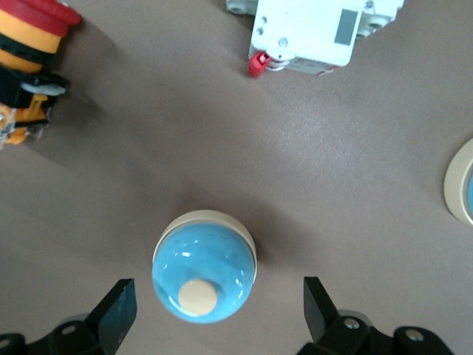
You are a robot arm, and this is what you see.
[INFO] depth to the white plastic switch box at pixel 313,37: 4.9 in
